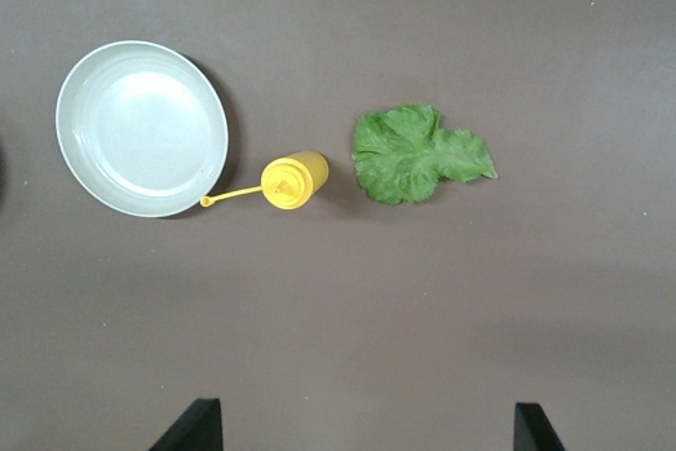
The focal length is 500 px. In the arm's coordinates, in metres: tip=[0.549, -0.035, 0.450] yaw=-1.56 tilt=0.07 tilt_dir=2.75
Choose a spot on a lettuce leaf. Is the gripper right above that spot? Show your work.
Lettuce leaf: at (403, 151)
Spot straight below the gripper: (402, 215)
Error right in the picture ≈ 0.003 m
Error up in the picture ≈ 0.077 m
Picture right, in the arm's axes = (cos(yaw), sin(yaw)) = (cos(-1.56), sin(-1.56)) = (0.011, -1.000)
Picture up, in the arm's axes = (-sin(yaw), cos(yaw)) = (1.000, 0.011)
Move = error right * picture right + error up * picture up = 0.003 * (0.011, -1.000) + 0.077 * (1.000, 0.011) = (0.077, -0.002) m
Goal = tip + move = (0.549, -0.035) + (0.077, -0.002) = (0.626, -0.037) m
Distance to move = sqrt(0.077^2 + (-0.002)^2) = 0.077 m
Lined up (within 0.02 m)? 0.077 >= 0.02, so no
